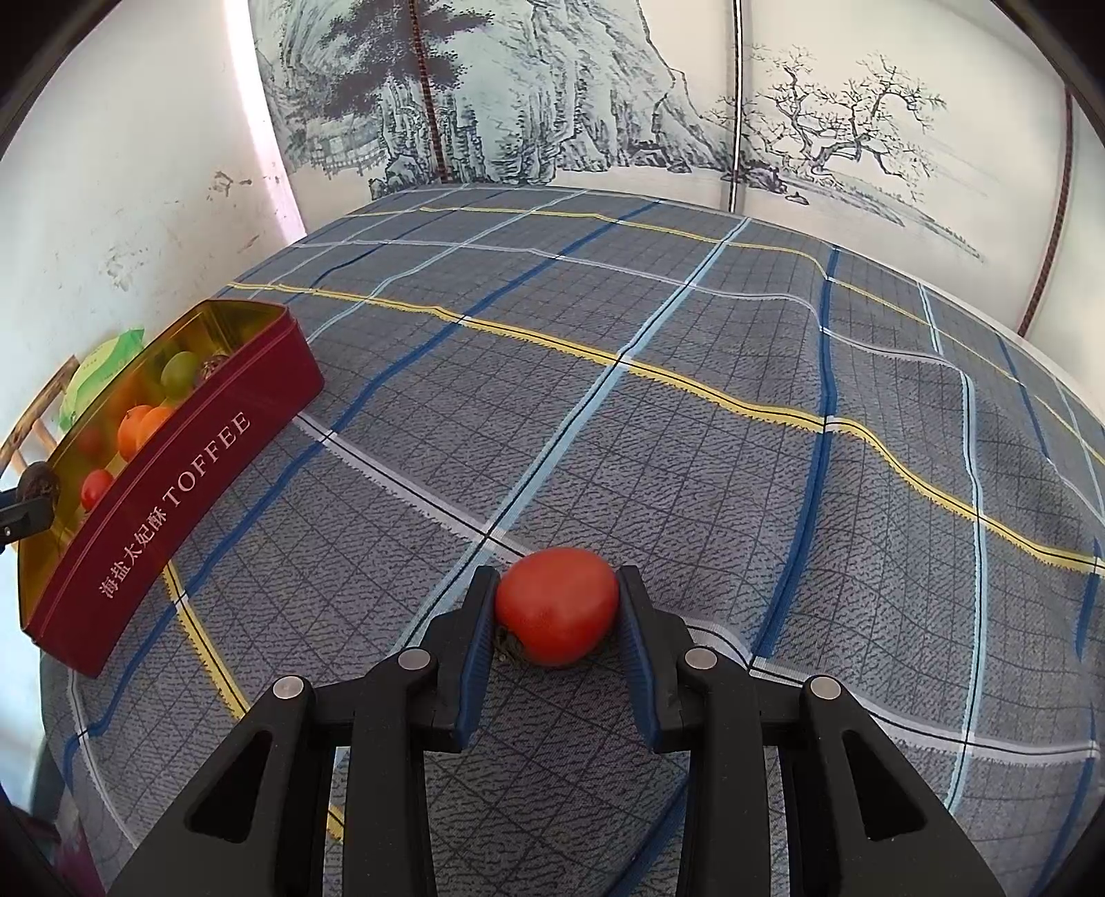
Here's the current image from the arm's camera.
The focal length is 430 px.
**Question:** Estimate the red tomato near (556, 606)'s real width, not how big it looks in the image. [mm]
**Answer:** 32

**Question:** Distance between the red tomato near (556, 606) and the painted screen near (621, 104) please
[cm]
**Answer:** 64.5

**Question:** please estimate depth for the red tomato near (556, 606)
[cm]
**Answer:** 10.3

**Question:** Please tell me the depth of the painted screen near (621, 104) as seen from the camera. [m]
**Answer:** 0.432

